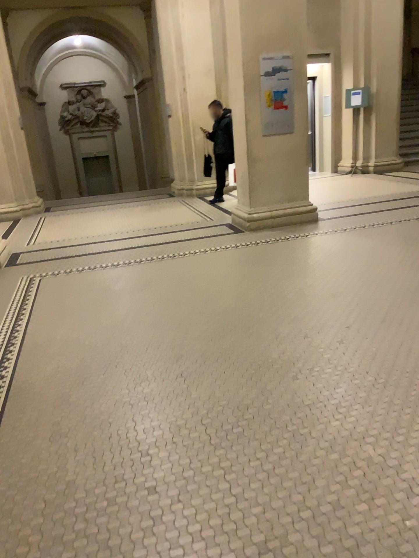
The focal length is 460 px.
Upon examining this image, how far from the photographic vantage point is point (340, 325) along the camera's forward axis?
10.2ft

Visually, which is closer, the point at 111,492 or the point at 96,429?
the point at 111,492

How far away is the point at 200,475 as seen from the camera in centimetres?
189

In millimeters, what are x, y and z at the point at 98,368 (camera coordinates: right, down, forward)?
(-677, 587, 2836)

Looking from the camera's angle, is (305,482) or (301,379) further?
(301,379)

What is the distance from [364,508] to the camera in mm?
1666

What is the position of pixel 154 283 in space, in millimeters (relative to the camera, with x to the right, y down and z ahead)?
(-497, 97, 4285)

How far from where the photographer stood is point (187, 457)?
78.5 inches

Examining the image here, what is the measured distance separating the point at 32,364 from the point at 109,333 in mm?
562

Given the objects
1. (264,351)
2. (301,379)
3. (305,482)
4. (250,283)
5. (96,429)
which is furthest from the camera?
(250,283)

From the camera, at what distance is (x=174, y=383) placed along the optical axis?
2.59 m

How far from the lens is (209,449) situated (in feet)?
6.68

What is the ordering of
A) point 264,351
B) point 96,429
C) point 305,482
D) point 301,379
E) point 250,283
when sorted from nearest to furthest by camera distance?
1. point 305,482
2. point 96,429
3. point 301,379
4. point 264,351
5. point 250,283

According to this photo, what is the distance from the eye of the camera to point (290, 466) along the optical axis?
6.20ft

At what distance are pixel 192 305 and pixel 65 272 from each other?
1.93m

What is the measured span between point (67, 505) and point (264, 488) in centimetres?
76

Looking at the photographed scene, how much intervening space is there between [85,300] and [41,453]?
1995 mm

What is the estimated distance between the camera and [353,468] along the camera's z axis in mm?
1854

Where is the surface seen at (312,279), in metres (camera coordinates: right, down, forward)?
(0.90, 0.05, 4.00)

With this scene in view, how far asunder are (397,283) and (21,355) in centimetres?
285

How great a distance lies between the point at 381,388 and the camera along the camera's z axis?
238 cm

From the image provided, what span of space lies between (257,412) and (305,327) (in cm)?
102
